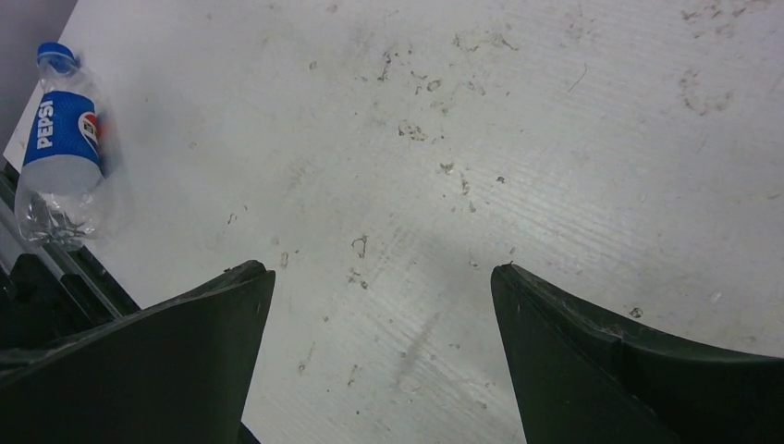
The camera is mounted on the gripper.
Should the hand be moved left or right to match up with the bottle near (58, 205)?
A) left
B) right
A

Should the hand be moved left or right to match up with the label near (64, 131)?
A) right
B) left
B

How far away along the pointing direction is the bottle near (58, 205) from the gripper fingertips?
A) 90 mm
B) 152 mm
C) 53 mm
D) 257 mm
B

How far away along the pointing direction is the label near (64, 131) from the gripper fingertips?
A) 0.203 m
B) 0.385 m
A

